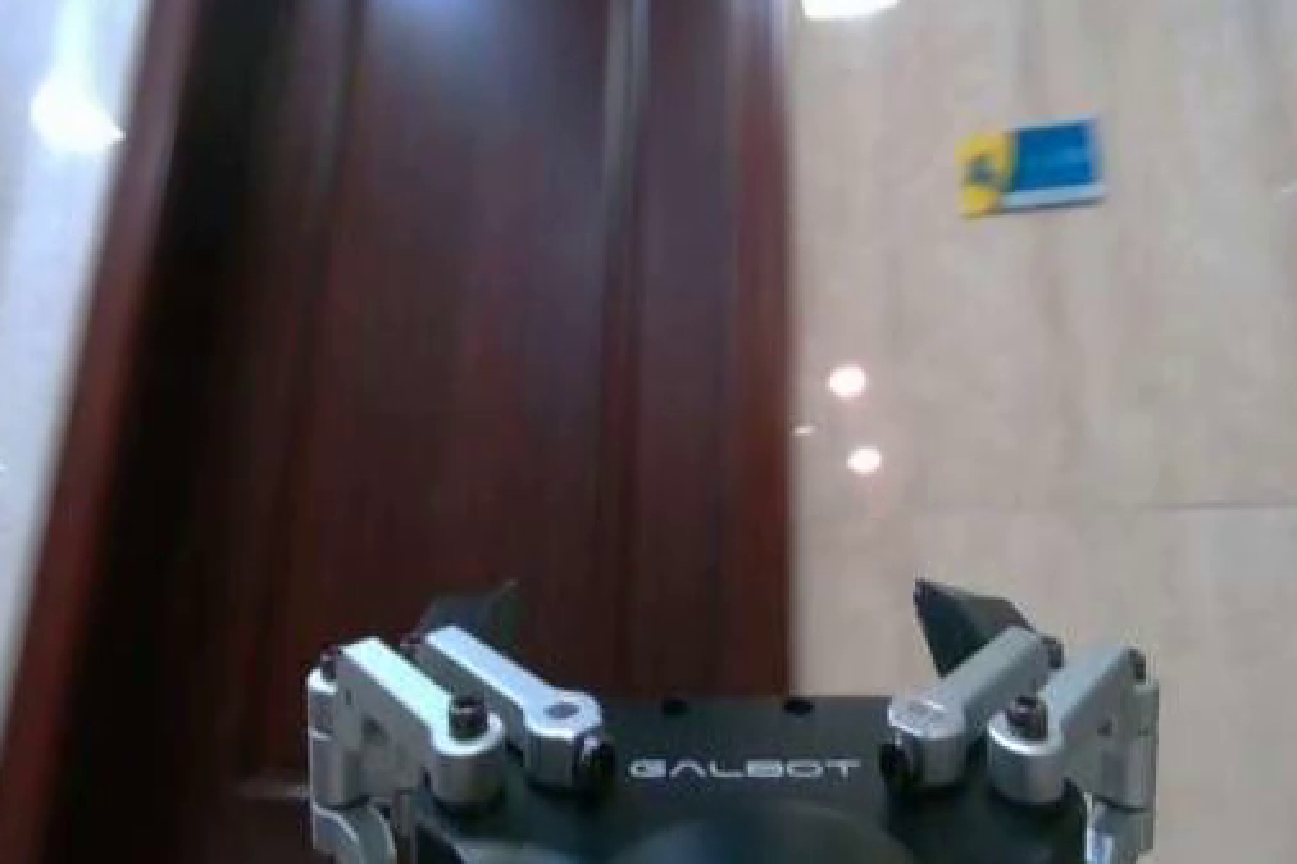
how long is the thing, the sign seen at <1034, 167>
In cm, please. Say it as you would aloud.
Twelve centimetres
